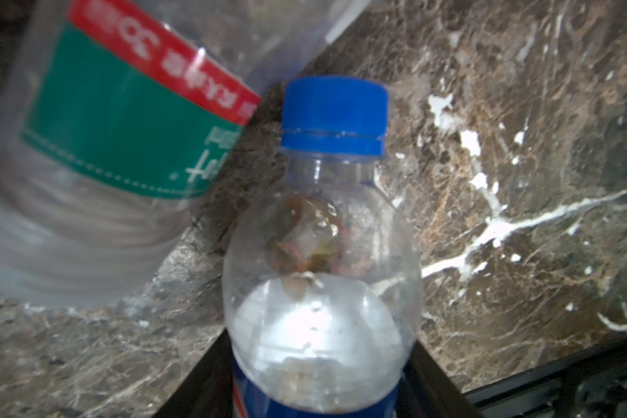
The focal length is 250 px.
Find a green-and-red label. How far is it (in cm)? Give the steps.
Pixel: (140, 112)
Opposite edges: (91, 176), (175, 34)
Size in the image = sqrt((175 - 91)^2 + (176 - 34)^2) = 165 px
Actual size ≈ 2.7 cm
Distance from the camera = focal length * actual size / size in the image = 250 * 2.7 / 165 = 4.1 cm
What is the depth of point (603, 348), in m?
0.19
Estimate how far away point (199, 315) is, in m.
0.11
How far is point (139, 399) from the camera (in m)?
0.11
